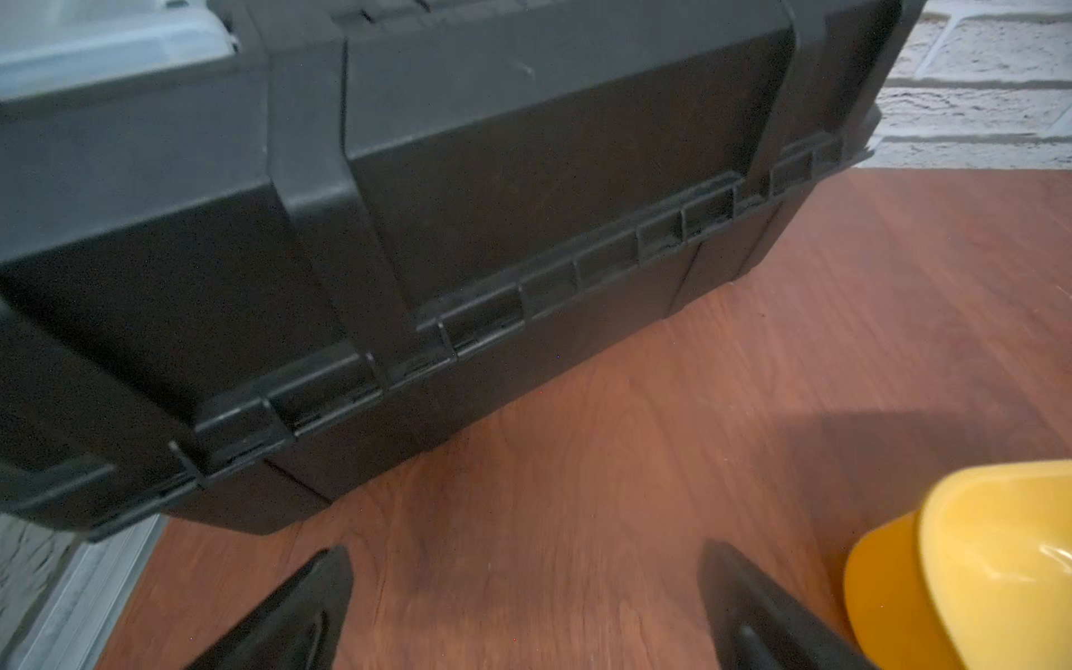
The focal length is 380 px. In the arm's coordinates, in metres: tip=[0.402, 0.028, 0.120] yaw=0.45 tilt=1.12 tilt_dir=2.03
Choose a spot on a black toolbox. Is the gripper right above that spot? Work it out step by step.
Black toolbox: at (329, 233)
Going straight down, the gripper lands at: (533, 600)
Offset right in the picture: about -0.049 m
Offset up in the picture: about 0.059 m
Picture right, in the arm's axes = (cos(yaw), sin(yaw)) = (cos(0.45), sin(0.45)) = (0.900, 0.435)
Picture up, in the arm's axes = (-sin(yaw), cos(yaw)) = (-0.435, 0.900)
Move = offset right * picture right + offset up * picture up = -0.049 * (0.900, 0.435) + 0.059 * (-0.435, 0.900) = (-0.070, 0.032) m
Goal = tip + move = (0.402, 0.028) + (-0.070, 0.032) = (0.332, 0.060) m
Distance to move = sqrt((-0.070)^2 + 0.032^2) = 0.077 m
Lined up (within 0.02 m)? 0.077 >= 0.02, so no
